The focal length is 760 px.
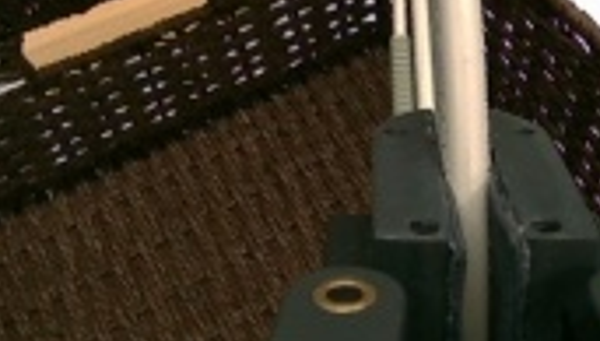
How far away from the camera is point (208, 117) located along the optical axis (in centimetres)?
39.1

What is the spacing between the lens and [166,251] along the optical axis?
0.353 meters

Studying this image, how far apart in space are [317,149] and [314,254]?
0.057 m

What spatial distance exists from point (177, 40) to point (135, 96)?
0.034 m

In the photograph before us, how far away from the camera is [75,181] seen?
37.7 centimetres

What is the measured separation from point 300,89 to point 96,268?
13.2 centimetres

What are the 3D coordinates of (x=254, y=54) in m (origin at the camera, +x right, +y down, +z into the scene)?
(-0.022, -0.058, 0.380)

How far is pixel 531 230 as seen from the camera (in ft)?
0.256

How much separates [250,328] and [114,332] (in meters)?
0.058

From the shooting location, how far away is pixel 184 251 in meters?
0.352

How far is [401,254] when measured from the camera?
8.0 centimetres

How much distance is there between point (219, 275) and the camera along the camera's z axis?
13.54 inches

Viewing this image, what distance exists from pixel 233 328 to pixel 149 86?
4.69 inches

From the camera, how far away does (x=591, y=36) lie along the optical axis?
0.249 meters

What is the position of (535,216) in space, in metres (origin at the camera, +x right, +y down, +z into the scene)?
(0.025, 0.005, 0.081)

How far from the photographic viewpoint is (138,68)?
351mm

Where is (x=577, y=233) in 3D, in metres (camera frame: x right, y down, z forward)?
(0.029, 0.007, 0.077)

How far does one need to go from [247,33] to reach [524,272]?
30.4 cm
